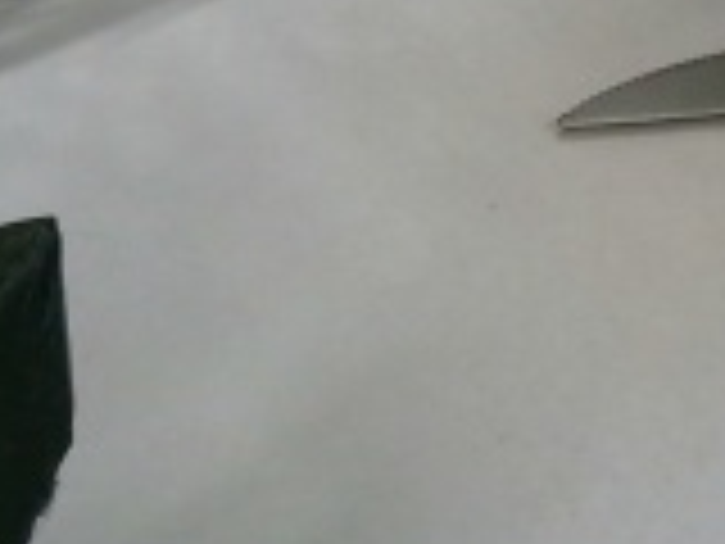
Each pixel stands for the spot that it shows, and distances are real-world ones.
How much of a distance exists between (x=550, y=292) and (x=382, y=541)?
0.065 meters

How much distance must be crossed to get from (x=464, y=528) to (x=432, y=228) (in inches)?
2.52

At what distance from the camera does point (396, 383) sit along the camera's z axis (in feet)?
0.612

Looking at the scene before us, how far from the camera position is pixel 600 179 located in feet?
0.741

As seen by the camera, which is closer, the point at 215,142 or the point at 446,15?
the point at 215,142

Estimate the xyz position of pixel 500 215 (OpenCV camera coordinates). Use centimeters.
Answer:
(3.0, -1.3, 21.4)

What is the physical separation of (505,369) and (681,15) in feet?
0.426

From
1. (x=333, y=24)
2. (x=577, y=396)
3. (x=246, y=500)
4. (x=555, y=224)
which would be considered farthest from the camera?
(x=333, y=24)

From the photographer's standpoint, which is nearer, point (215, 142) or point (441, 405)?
point (441, 405)

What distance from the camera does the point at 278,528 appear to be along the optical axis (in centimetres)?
16.7

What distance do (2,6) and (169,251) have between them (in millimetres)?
78

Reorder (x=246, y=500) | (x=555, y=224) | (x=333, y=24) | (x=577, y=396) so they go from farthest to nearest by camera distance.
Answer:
(x=333, y=24)
(x=555, y=224)
(x=577, y=396)
(x=246, y=500)

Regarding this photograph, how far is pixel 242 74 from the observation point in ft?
0.735

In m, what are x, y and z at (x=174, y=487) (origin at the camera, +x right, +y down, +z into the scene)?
(-0.032, 0.036, 0.168)

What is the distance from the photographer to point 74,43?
0.220 metres

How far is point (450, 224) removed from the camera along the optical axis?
0.690 ft

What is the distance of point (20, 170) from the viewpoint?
197 millimetres

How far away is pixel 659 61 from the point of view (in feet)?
0.834

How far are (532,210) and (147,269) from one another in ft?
0.276

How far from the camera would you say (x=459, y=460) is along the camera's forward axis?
180 millimetres

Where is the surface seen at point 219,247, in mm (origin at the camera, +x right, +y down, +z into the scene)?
(-29, -5, 196)

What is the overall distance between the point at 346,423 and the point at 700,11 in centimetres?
16.4

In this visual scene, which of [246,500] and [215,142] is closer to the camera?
[246,500]
